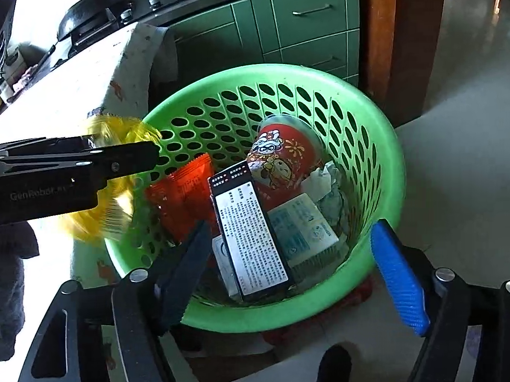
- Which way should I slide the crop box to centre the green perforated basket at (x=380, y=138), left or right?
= right
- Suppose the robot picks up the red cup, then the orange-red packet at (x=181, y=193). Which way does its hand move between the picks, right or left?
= left
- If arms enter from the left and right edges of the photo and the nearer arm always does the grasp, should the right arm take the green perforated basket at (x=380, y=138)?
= yes
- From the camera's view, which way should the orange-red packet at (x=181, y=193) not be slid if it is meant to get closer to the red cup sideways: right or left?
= left
